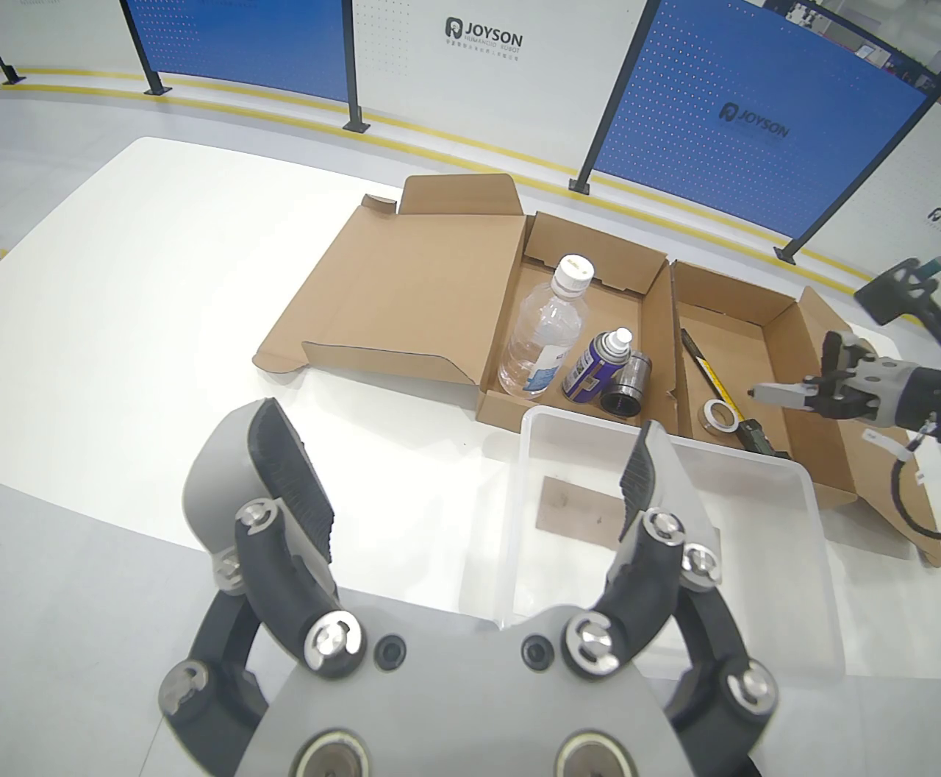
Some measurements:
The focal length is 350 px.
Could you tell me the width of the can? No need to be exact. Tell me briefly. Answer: Approximately 4 cm.
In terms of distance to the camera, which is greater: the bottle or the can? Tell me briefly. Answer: The can is further away.
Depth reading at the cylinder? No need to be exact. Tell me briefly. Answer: Roughly 41 cm.
